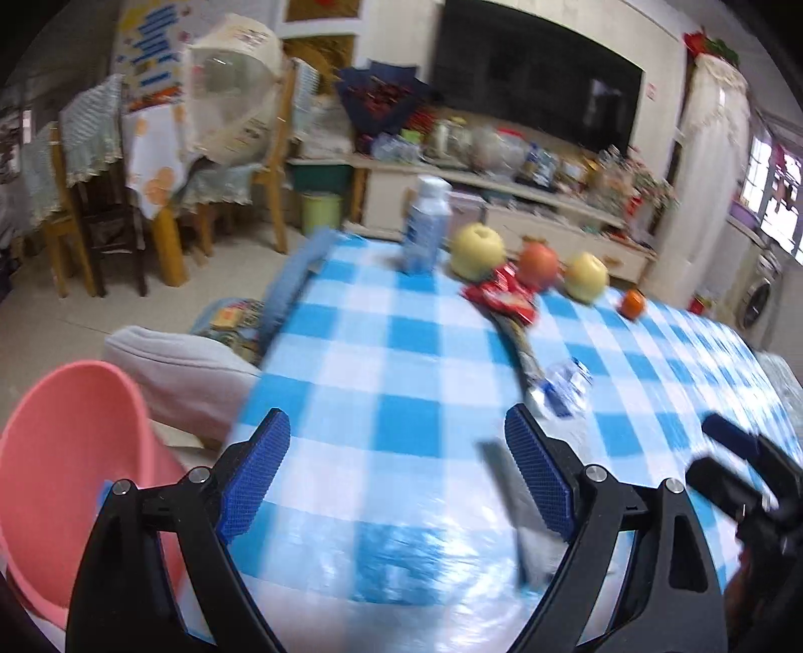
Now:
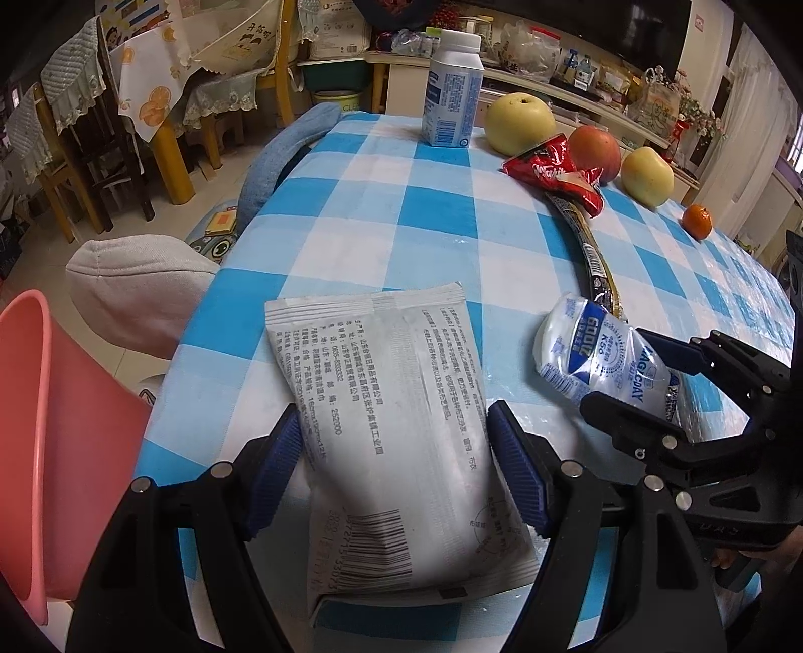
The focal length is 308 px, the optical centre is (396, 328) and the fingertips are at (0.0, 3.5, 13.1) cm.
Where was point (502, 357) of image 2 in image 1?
[460, 445]
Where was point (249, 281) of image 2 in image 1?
[283, 384]
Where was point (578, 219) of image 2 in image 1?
[517, 332]
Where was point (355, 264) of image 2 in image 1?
[357, 377]
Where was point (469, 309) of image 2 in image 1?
[436, 409]
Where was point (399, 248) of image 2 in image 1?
[387, 366]
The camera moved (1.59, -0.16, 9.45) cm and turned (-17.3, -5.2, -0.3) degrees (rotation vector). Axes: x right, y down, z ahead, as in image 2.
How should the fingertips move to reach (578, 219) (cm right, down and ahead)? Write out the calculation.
Match in image 1: (517, 332)
Lens distortion: too large to triangulate
Depth by eye ≈ 20.5 cm
Right of the camera ≈ 14.7 cm
Down from the camera ≈ -8.7 cm
Offset = (right, down, depth) − fingertips = (14.7, -8.7, 20.5) − (0.0, 3.5, 13.1) = (14.7, -12.2, 7.4) cm
Would closing now pinch that exact spot? no
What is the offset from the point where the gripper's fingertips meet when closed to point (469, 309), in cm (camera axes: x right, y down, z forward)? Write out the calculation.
Match in image 1: (436, 409)
Lens distortion: small
Without the rotation = (436, 409) rotated by (17.3, 5.2, 0.3) degrees = (463, 315)
Disparity in x = 463 − 469 = -6 px, too small to triangulate
Depth by eye ≈ 16.5 cm
Right of the camera = (x − centre x) × depth / focal length = (469 − 396) × 16.5 / 308 = 3.9 cm
Down from the camera = (y − centre y) × depth / focal length = (309 − 328) × 16.5 / 308 = -1.0 cm
Offset = (right, down, depth) − fingertips = (3.9, -1.0, 16.5) − (0.0, 3.5, 13.1) = (3.9, -4.5, 3.4) cm
Would closing now pinch that exact spot? no
